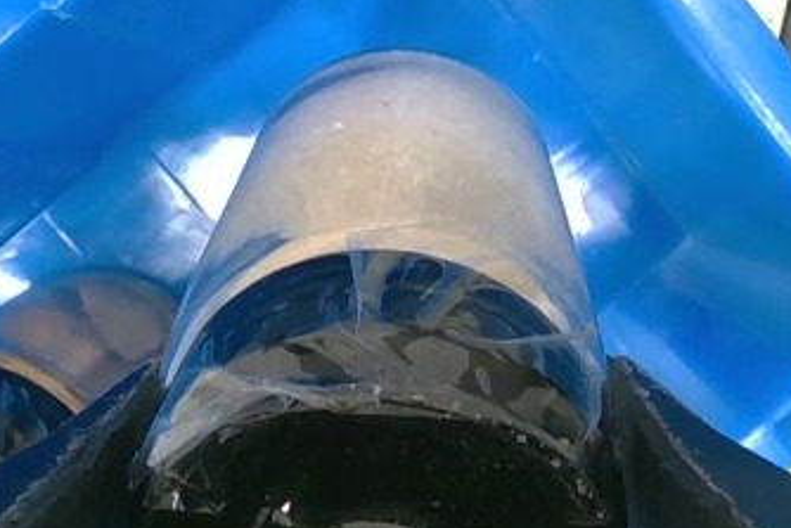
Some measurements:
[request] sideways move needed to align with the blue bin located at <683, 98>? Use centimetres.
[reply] Right by 5.4 cm
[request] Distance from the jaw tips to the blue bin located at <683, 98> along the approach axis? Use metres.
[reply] Approximately 0.056 m
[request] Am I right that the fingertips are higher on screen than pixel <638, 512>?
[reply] Yes
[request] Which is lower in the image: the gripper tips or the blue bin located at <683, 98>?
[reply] The gripper tips
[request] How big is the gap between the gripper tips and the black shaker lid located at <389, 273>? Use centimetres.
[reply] Approximately 4.0 cm
